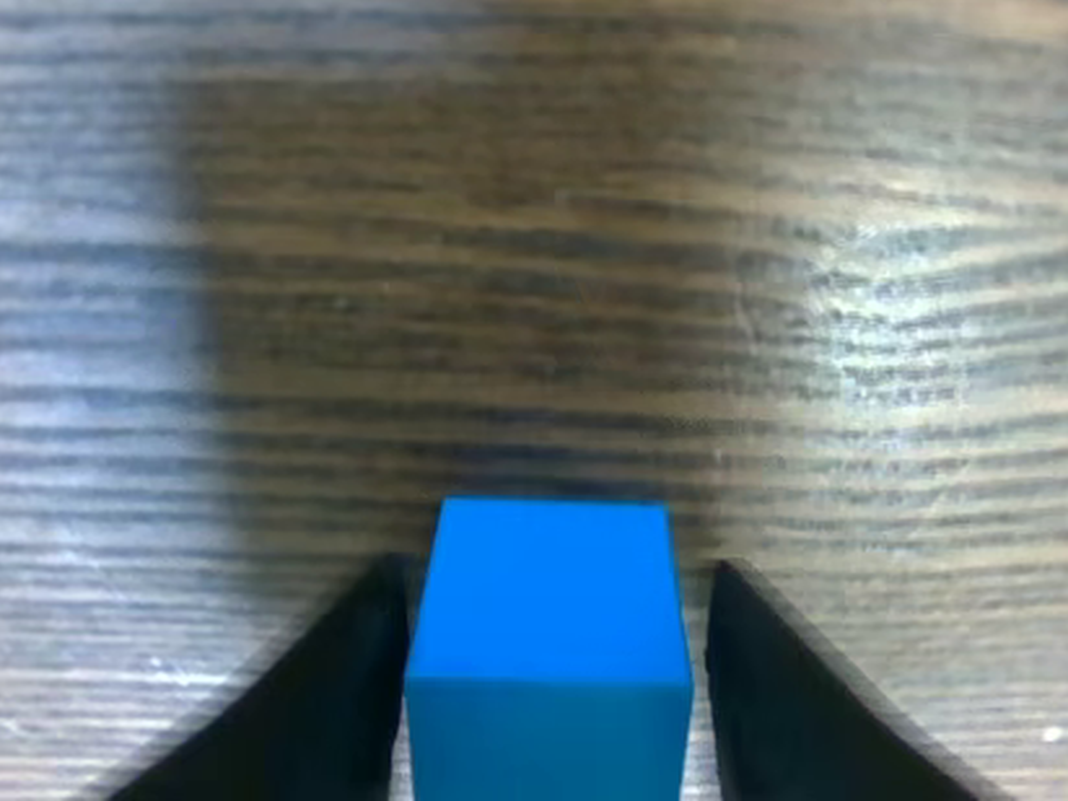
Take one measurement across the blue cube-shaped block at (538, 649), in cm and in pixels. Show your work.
Real span ≈ 2.5 cm
Opposite edges: (413, 649), (685, 649)
Apparent span = 685 − 413 = 272 px
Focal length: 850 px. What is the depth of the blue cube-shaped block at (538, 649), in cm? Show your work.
Depth = focal length × real span / apparent span = 850 × 2.5 / 272 = 7.8 cm
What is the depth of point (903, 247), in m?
0.085
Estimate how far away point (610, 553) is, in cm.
8.8
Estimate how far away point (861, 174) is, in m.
0.082
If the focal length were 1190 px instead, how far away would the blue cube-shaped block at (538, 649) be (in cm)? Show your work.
Depth = focal length × real span / apparent span = 1190 × 2.5 / 272 = 10.9 cm
